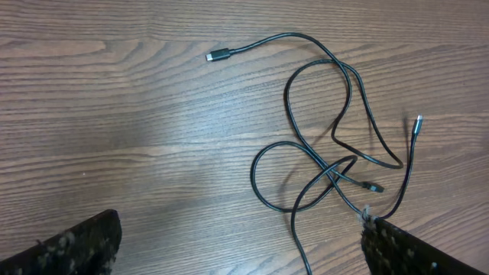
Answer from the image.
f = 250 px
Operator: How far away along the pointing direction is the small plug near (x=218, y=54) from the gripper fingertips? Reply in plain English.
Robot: That'd be 0.251 m.
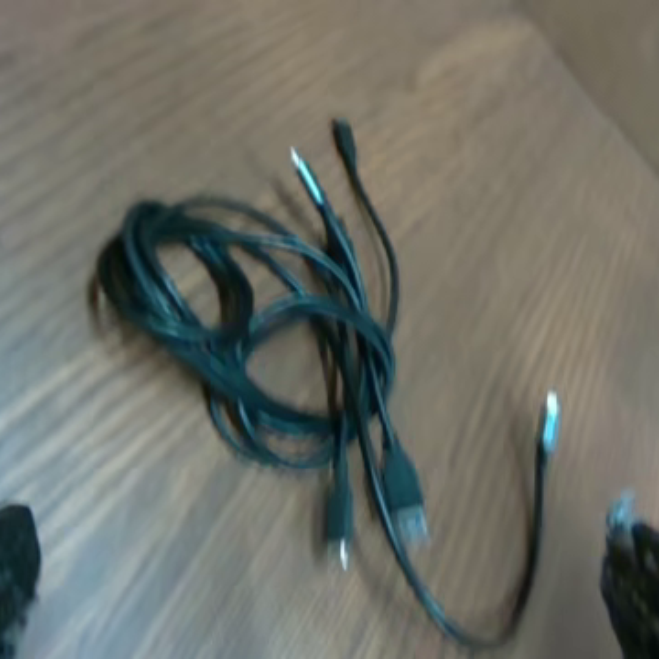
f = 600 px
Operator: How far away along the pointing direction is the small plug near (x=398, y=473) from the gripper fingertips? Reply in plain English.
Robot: That'd be 0.146 m.
